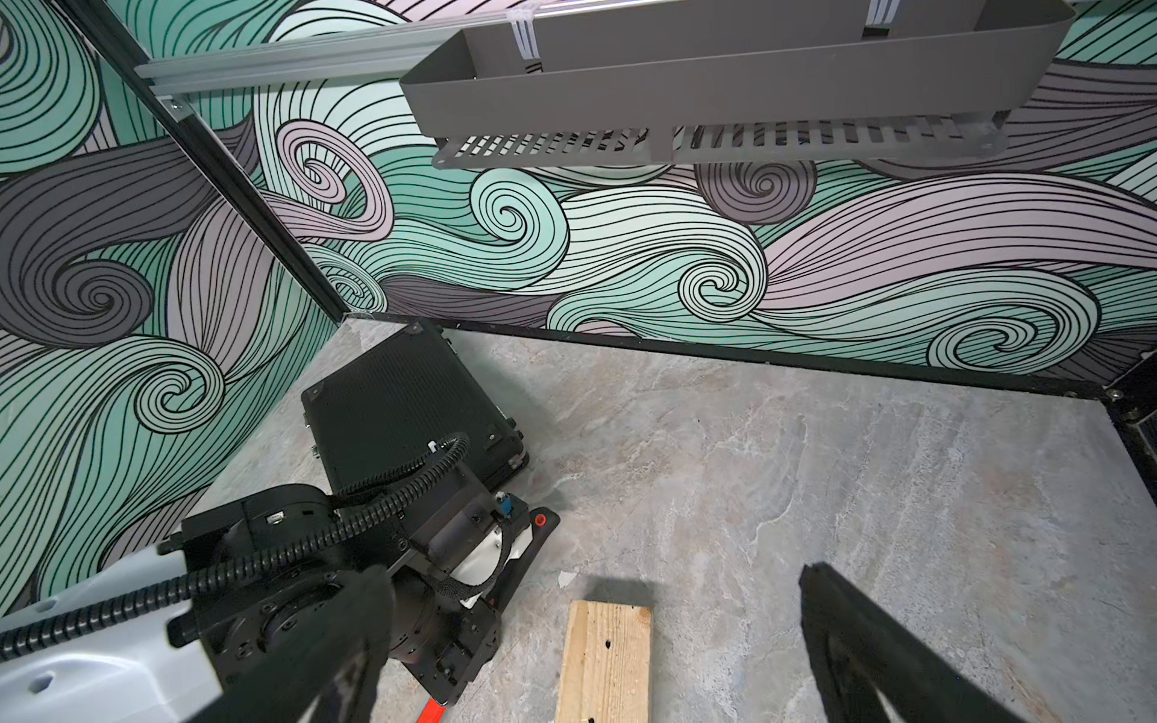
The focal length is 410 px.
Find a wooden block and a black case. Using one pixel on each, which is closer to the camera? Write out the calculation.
Wooden block: at (604, 684), depth ≈ 34.7 cm
Black case: at (404, 395), depth ≈ 56.6 cm
Comparison: 34.7 < 56.6
Answer: wooden block
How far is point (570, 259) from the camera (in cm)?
59.4
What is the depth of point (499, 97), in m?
0.28
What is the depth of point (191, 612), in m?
0.18
